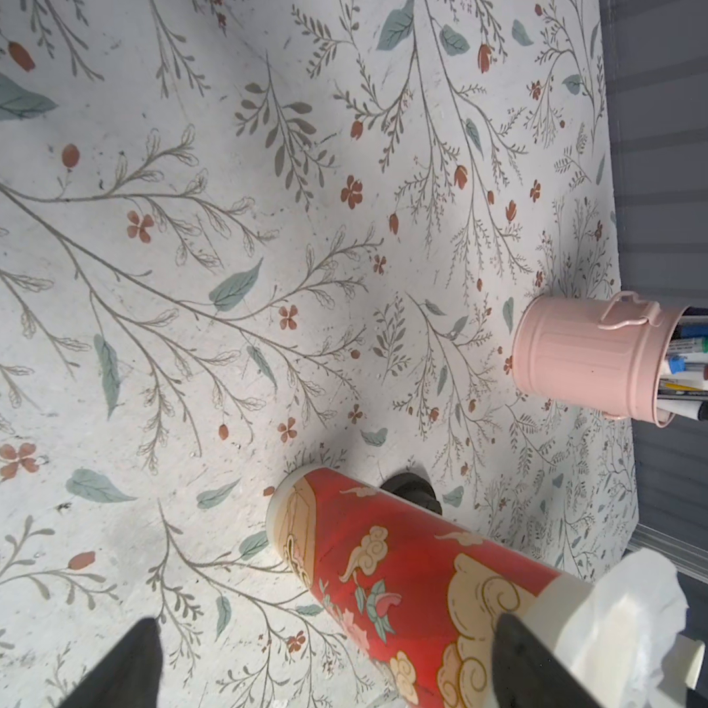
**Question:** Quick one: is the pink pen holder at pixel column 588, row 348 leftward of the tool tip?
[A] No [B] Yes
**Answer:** [A] No

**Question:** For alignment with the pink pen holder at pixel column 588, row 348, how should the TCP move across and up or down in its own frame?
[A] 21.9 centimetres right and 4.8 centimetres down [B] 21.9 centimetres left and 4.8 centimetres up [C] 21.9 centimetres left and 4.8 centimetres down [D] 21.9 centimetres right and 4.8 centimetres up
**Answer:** [A] 21.9 centimetres right and 4.8 centimetres down

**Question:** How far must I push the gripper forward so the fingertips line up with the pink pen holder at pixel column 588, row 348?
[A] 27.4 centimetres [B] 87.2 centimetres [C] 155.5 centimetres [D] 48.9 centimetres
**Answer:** [A] 27.4 centimetres

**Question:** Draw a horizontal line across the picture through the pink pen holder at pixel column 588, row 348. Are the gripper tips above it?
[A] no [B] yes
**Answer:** [A] no

